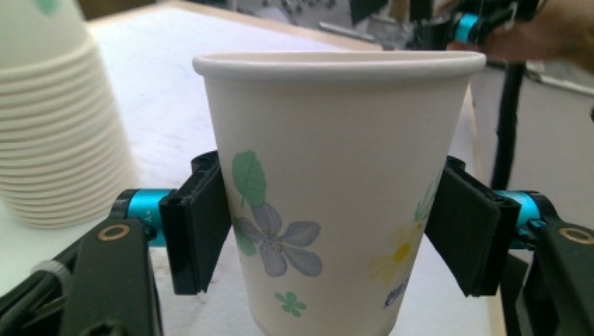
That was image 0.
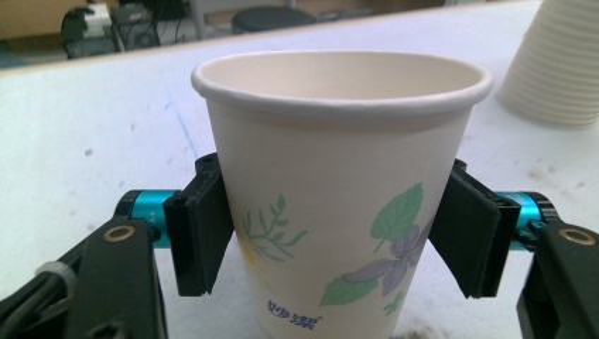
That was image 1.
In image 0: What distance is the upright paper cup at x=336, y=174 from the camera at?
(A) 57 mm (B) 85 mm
A
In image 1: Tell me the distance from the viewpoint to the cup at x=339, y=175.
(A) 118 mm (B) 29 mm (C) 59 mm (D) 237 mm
C
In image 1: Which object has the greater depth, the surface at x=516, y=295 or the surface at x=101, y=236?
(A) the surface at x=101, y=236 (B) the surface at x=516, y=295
B
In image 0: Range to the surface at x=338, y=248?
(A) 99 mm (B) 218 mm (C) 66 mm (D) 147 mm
C
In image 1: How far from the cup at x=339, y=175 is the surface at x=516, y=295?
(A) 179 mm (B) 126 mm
B
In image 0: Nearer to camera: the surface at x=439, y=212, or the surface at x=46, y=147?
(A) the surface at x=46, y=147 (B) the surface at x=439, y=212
B
